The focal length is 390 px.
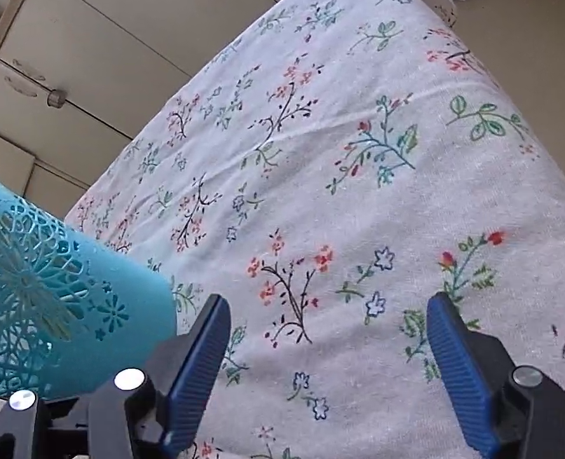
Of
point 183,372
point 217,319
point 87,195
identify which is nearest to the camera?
point 183,372

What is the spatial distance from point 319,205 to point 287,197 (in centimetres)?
2.4

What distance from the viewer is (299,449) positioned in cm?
14.1

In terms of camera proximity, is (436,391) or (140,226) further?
(140,226)

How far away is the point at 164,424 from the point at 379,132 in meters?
0.147

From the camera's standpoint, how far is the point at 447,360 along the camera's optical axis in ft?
0.305

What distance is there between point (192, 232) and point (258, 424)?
0.434ft

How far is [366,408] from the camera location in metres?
0.129

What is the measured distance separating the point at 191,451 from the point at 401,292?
0.476 feet

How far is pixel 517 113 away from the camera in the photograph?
0.133 m

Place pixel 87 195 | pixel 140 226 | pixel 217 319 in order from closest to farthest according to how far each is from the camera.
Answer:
pixel 217 319 → pixel 140 226 → pixel 87 195

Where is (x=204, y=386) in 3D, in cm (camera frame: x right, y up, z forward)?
(-2.1, -4.1, 9.5)

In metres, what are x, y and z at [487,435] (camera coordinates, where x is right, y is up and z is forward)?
(0.040, -0.043, 0.064)

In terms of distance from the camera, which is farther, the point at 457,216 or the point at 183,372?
the point at 457,216

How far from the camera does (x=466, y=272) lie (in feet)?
0.395

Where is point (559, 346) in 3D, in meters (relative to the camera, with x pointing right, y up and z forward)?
(0.079, -0.036, 0.089)

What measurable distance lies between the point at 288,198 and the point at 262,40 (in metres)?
0.158

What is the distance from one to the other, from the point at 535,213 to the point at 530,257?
0.050 ft

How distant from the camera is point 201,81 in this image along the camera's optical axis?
327mm

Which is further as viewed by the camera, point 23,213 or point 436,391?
point 23,213

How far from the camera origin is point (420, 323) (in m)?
0.126

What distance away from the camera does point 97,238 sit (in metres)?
0.375

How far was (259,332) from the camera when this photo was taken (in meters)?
0.181
